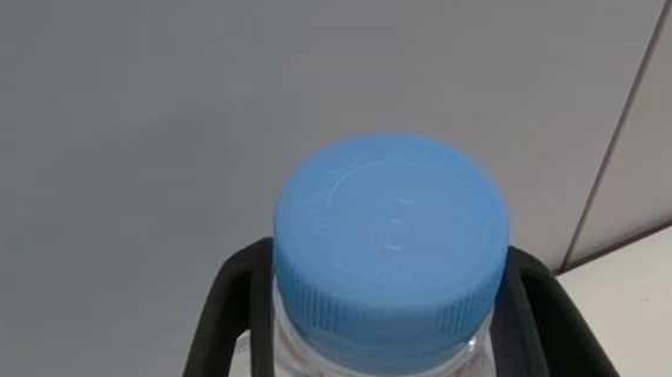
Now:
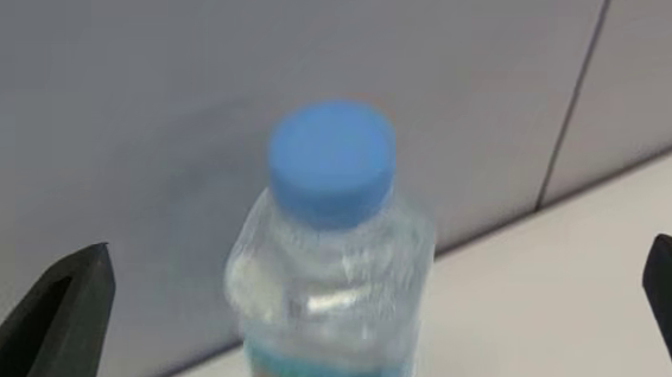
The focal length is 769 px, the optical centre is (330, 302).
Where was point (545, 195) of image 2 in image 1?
[573, 252]
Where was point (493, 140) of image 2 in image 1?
[521, 186]
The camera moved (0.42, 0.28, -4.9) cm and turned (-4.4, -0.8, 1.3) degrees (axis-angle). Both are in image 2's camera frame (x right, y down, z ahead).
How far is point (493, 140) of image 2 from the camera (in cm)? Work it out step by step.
Same point in image 1: (521, 186)
Lens distortion: small
With the camera's turn undone = (521, 186) rotated by (4.4, 0.8, -1.3) degrees = (532, 120)
Parallax in x = 532 - 493 = 39 px
Pixels from centre = 532 - 330 = 202 px
Depth = (focal length × move right - pixels from centre × move ahead) / parallax = (769 × 0.42 - 202 × (-4.9)) / 39 = (322.98 - (-989.8)) / 39 = 1312.78 / 39 = 33.7 cm
